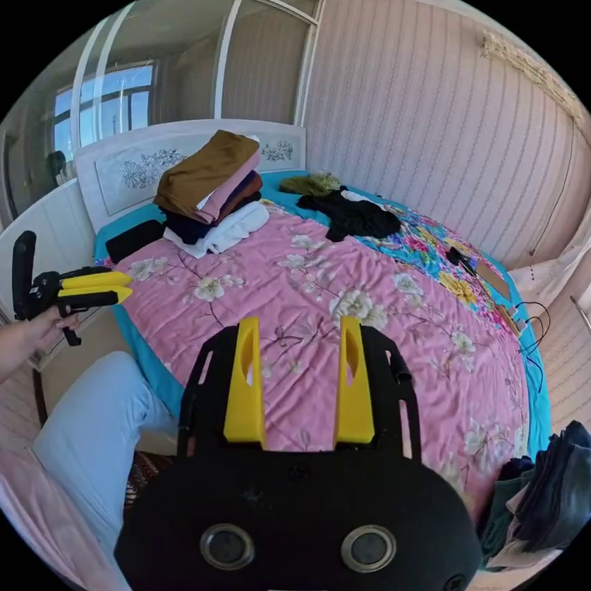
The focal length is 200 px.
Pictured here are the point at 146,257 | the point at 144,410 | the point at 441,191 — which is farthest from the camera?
the point at 441,191

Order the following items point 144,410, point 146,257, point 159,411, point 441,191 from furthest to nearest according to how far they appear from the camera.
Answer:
1. point 441,191
2. point 146,257
3. point 159,411
4. point 144,410

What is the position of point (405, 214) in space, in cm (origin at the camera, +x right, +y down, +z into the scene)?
(86.8, -66.6, 138.2)

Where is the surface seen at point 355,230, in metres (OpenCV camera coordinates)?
(0.292, -0.325, 0.938)

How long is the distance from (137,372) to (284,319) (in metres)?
0.42

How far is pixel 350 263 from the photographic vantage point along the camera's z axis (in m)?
0.72

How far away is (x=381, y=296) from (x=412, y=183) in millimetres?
1529

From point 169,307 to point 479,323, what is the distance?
111.7cm

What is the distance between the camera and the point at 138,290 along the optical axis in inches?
20.78

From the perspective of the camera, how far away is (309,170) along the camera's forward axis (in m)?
1.99

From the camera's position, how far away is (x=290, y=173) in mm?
1770

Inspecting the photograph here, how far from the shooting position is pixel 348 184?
1839 millimetres

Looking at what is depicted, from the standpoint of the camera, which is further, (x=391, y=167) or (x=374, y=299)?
(x=391, y=167)

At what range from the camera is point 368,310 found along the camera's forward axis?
56.5cm

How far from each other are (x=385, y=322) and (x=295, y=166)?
6.466ft

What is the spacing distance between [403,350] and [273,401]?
1.175 ft

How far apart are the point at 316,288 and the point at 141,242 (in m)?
0.81

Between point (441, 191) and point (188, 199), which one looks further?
point (441, 191)

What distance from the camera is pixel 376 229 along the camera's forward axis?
3.250ft

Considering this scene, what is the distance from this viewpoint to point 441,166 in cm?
120.3

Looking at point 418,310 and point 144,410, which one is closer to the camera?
point 144,410

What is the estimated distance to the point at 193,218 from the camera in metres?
0.61

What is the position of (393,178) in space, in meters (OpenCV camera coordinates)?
(0.882, -1.109, 1.544)
